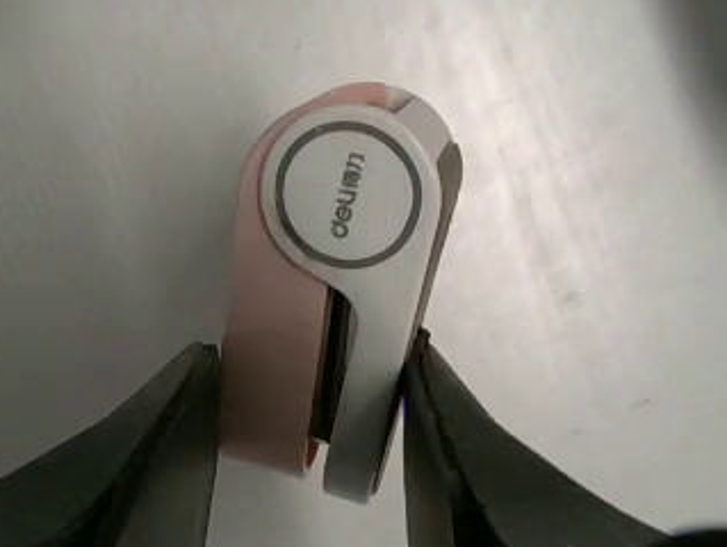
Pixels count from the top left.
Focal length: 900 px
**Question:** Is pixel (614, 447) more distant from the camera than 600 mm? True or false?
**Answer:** False.

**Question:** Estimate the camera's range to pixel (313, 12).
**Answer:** Close to 232 mm.

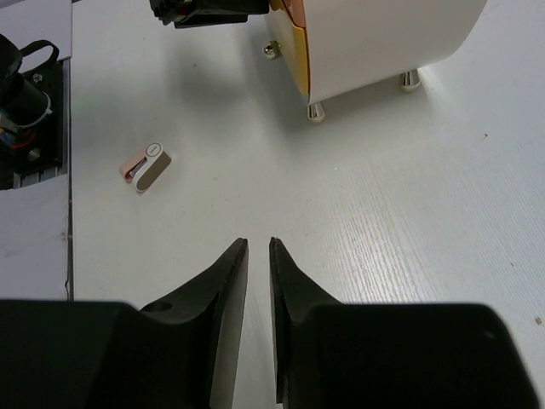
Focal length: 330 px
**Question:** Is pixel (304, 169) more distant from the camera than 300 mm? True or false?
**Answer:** True.

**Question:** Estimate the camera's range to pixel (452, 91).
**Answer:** Close to 418 mm.

